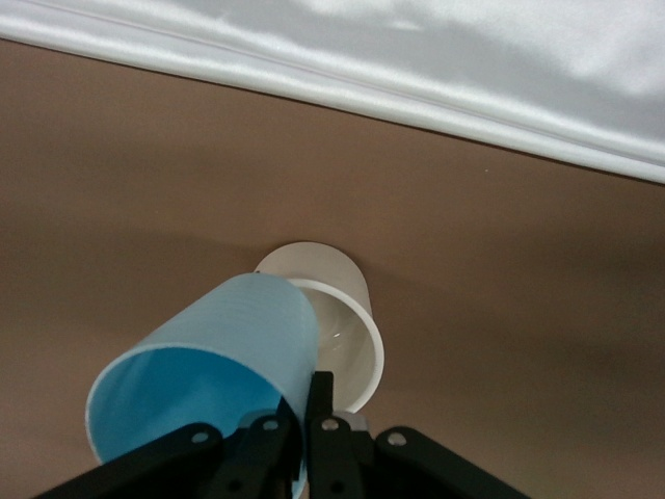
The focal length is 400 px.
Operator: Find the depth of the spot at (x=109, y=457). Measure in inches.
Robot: From the viewpoint of this photo, the spot at (x=109, y=457) is 5.3 inches away.
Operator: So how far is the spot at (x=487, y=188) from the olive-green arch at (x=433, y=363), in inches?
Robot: No olive-green arch in view, so I can't say.
